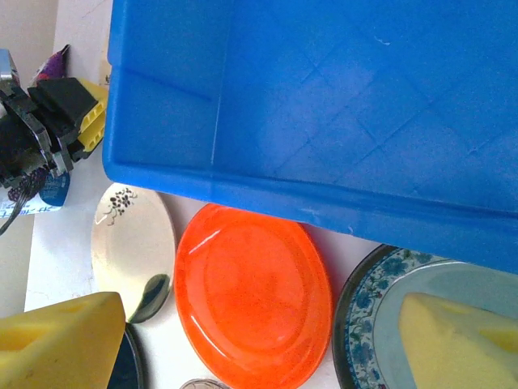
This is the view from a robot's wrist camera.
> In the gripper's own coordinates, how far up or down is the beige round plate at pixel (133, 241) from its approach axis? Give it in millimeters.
The gripper should go 130 millimeters down.
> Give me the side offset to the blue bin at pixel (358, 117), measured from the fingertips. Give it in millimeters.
Around 63 millimeters right.
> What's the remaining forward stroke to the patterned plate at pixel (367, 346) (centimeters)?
Approximately 6.5 centimeters.
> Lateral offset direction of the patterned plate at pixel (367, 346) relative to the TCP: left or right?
Right, I think.
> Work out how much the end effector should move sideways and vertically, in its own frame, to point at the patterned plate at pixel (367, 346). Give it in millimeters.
Go 67 millimeters right and 101 millimeters down.
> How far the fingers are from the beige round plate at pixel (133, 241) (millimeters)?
Roughly 289 millimeters.
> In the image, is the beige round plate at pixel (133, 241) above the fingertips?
Yep.
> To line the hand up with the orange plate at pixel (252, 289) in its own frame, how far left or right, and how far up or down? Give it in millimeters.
Move 6 millimeters left and 106 millimeters down.
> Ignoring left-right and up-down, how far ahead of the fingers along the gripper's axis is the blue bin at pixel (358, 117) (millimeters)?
137 millimeters from the fingertips.
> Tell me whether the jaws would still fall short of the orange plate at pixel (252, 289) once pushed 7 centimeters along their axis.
Yep.
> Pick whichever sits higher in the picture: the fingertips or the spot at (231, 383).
The fingertips are higher in the picture.
